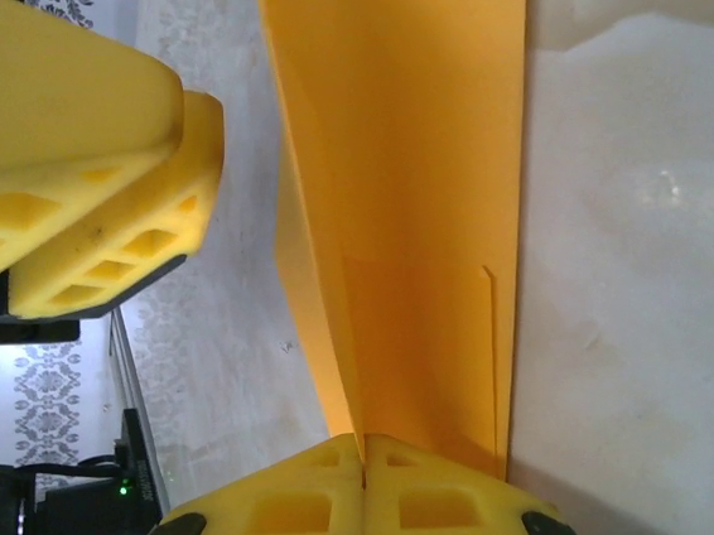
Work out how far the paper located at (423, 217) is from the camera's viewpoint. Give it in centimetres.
10.0cm
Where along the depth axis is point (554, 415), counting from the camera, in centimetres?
7.3cm
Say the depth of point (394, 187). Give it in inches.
4.2in
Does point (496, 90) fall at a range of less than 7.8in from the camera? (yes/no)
yes
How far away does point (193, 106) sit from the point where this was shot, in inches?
3.7in
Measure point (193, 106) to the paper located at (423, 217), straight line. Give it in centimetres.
4.9cm
